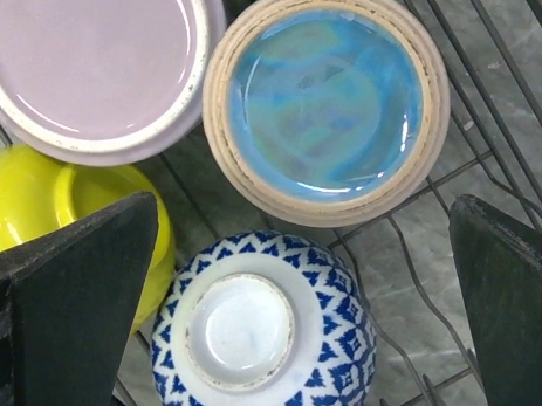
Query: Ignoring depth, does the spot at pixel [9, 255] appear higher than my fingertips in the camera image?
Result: No.
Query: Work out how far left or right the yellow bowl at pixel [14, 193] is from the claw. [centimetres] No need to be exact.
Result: Around 11 cm to the left.
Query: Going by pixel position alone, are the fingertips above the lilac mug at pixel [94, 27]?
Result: No.
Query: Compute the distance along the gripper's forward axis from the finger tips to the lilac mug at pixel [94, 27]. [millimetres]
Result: The lilac mug at pixel [94, 27] is 76 mm ahead.
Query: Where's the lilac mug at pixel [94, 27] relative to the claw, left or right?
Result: Should be left.
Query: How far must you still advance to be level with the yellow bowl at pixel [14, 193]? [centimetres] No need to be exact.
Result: 3 cm in the pointing direction.
